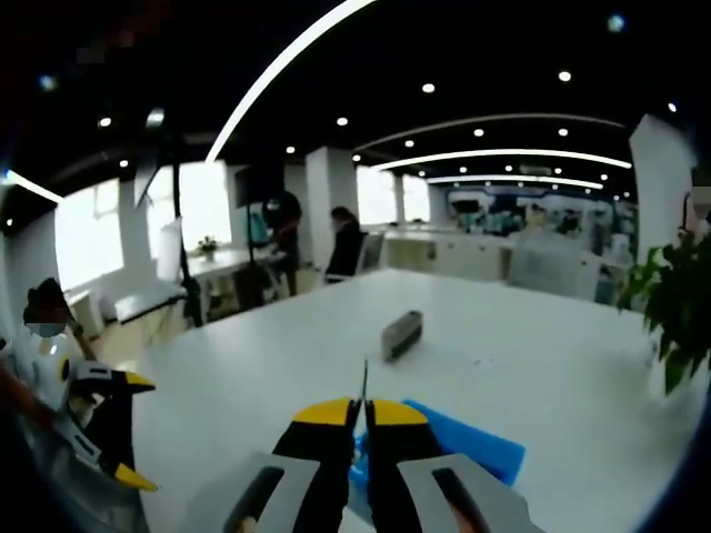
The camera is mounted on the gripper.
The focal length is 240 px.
Find the depth of the small grey block at pixel (400, 334). Reply in plain English. Seen from the camera, the small grey block at pixel (400, 334) lies at a depth of 438 mm.
Tell me the distance between pixel (518, 274) and pixel (523, 243). Reply in plain English. As the crow flies, pixel (518, 274) to pixel (523, 243) is 209 mm.
